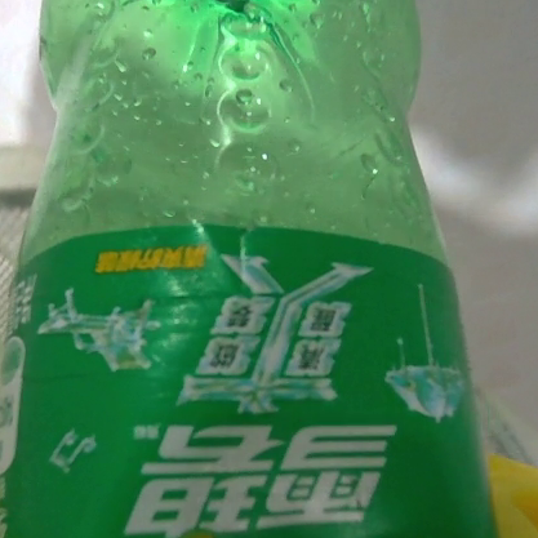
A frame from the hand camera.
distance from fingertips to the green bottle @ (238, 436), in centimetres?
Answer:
approximately 4.5 cm
